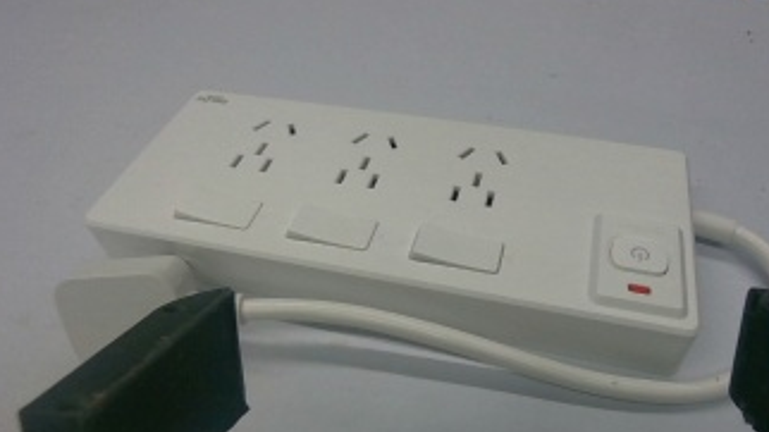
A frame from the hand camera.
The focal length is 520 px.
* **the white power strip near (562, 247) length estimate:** 209mm
